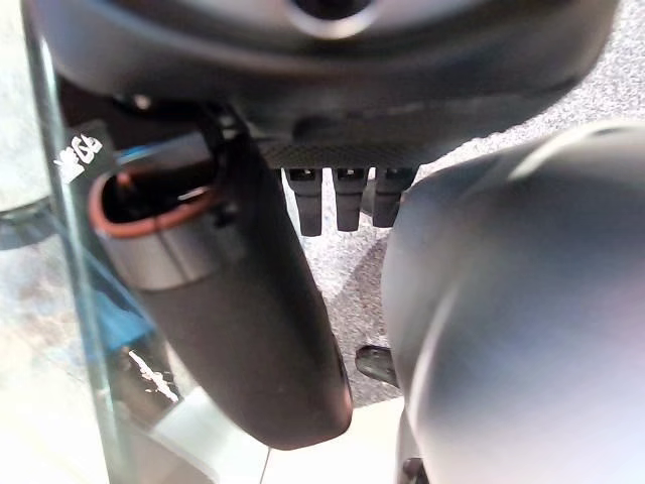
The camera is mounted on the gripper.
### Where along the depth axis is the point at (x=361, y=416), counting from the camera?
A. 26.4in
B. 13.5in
A.

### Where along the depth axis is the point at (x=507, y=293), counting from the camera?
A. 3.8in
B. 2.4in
A.

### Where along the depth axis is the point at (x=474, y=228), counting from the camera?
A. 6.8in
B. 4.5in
B.

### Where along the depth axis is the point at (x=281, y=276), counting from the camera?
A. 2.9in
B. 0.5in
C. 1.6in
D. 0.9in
A.

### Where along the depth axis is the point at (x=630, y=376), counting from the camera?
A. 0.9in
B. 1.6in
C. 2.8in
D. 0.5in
C.

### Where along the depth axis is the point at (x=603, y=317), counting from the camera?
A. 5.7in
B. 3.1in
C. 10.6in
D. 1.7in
B.

